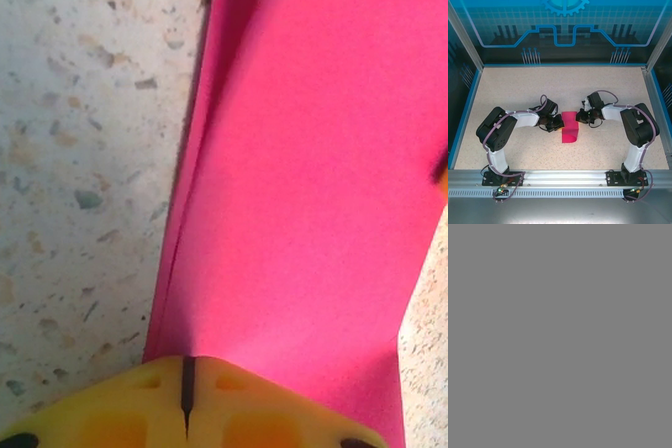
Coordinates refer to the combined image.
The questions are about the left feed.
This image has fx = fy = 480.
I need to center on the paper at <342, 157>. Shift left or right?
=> right
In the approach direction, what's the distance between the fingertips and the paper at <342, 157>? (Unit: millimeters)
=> 24 millimeters
